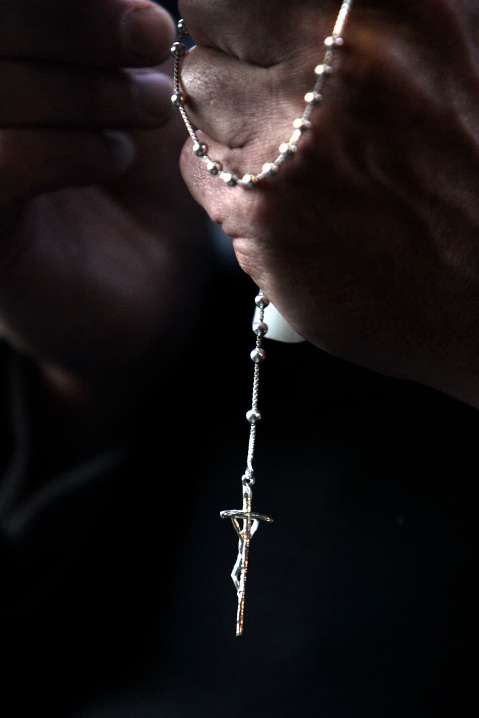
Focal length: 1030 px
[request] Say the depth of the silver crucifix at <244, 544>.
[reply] 270 millimetres
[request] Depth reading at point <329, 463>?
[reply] 375 millimetres
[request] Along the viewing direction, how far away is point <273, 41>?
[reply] 230 millimetres
